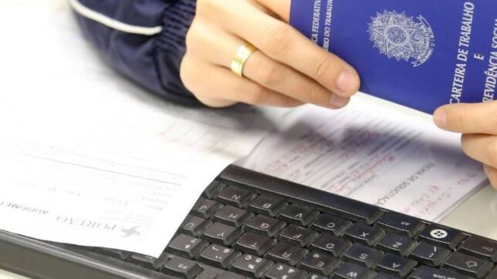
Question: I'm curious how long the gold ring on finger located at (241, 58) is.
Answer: Approx. 20 mm.

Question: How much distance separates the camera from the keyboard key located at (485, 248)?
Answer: Approx. 667 mm.

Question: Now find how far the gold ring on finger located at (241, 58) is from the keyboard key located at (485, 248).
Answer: Approx. 203 mm.

